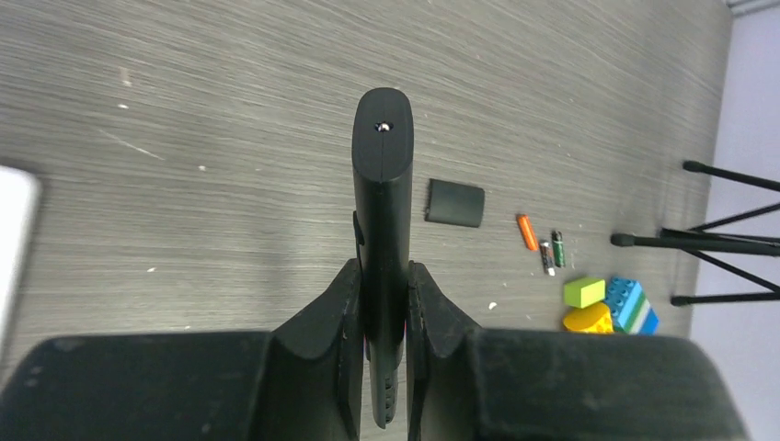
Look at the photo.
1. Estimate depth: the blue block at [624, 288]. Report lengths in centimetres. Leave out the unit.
52.3
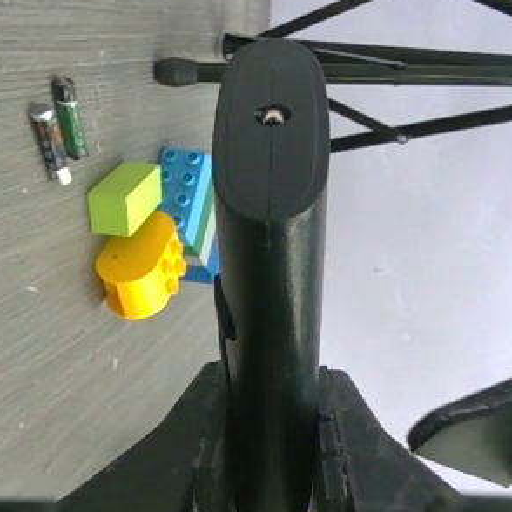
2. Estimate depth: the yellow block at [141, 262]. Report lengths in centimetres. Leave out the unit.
43.9
